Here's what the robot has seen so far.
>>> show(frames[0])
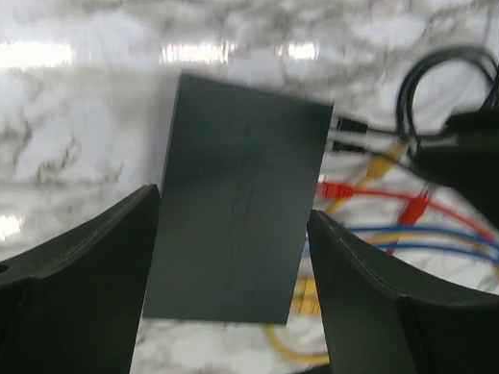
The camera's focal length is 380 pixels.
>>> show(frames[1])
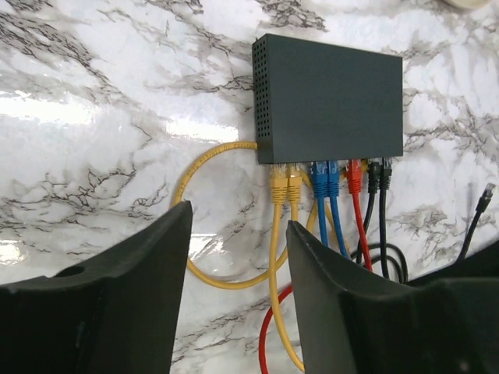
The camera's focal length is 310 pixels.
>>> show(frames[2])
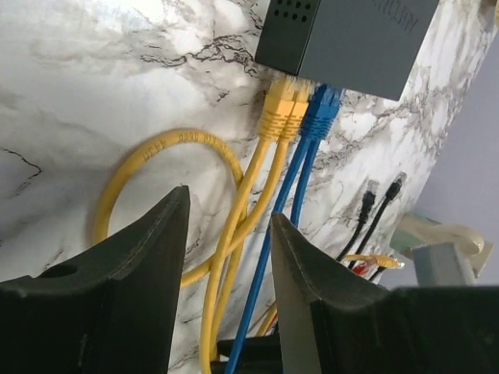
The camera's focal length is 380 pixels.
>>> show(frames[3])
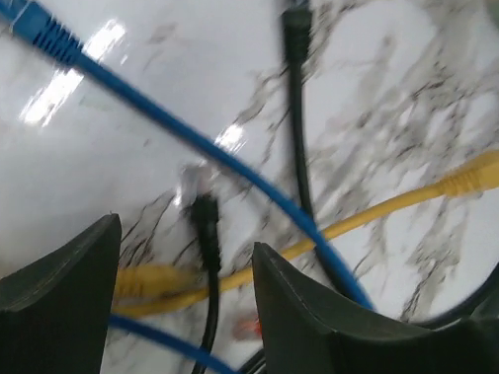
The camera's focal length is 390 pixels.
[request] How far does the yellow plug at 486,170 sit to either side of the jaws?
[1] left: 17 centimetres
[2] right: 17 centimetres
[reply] 2
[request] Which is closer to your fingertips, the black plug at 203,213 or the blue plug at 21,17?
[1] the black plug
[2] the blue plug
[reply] 1
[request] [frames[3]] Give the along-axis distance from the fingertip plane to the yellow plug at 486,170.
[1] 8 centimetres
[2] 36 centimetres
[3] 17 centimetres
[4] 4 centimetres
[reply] 1
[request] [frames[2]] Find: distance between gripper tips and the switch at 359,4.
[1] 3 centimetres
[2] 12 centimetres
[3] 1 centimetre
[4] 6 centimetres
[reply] 2
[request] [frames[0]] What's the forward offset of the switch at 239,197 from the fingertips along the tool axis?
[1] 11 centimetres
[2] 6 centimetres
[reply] 2
